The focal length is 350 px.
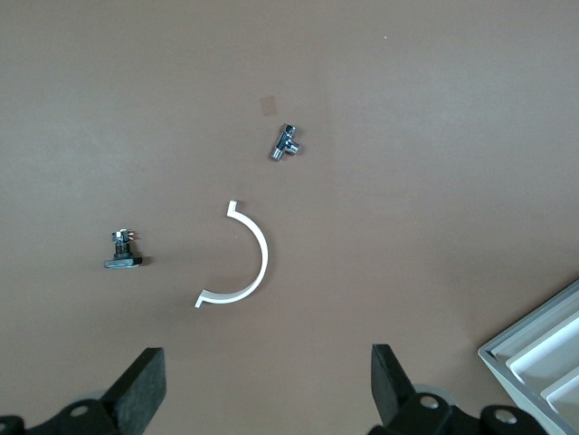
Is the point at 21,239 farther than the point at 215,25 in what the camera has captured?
Yes

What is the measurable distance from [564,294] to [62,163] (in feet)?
2.928

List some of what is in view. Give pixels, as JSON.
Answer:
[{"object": "white half ring", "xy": [264, 255]}]

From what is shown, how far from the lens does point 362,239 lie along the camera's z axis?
605mm

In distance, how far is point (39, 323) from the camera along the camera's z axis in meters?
0.624

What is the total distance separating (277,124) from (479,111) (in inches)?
13.19

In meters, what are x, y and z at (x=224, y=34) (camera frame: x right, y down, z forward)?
(-0.109, -0.300, 0.561)

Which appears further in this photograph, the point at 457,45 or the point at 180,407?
the point at 180,407

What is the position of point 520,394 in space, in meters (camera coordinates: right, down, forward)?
(0.337, 0.256, 0.514)

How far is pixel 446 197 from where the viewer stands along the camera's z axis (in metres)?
0.596

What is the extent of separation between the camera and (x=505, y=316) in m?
0.623

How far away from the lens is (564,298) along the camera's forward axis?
0.602 metres

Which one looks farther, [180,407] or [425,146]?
[180,407]

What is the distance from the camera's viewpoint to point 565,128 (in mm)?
580

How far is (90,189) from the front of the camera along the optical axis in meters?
0.594

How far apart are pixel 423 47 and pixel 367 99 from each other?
12.1 cm

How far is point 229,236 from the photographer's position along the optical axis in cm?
60.4

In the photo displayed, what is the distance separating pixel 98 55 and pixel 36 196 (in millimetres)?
258
